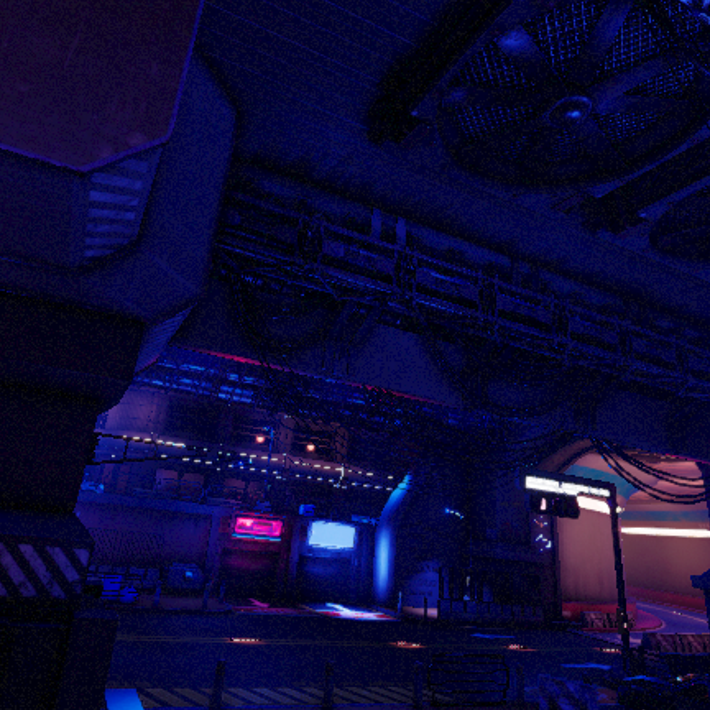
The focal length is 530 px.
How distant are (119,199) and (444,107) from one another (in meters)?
6.63

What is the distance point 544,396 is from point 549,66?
1279 cm

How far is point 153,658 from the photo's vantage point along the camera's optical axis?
16781mm

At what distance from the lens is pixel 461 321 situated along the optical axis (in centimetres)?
1353

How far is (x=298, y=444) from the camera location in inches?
1677

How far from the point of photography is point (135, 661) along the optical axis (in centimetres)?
1617

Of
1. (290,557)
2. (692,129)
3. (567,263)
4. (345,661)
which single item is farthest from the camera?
(290,557)

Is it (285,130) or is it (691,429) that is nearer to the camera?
(285,130)

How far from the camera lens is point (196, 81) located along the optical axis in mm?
9638

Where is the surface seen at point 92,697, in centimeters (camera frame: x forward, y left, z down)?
(729, 366, 472)

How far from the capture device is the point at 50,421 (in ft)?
28.5

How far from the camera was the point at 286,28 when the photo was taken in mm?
9217

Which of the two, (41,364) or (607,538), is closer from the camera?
(41,364)

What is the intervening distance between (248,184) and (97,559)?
81.9 ft

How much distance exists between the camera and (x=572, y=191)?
1155 centimetres

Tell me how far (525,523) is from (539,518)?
4.51 ft

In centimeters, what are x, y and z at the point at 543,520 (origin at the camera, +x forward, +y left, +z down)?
(3838, -1267, 1117)

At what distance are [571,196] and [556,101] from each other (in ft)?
9.35

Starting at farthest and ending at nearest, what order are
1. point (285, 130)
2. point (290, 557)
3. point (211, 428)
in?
point (211, 428) > point (290, 557) > point (285, 130)

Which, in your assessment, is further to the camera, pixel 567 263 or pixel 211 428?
pixel 211 428

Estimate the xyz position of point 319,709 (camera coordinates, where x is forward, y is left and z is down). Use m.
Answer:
(13.73, 0.97, 8.80)

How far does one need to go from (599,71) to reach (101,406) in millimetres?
10828

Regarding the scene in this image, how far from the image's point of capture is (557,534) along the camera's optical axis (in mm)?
38413
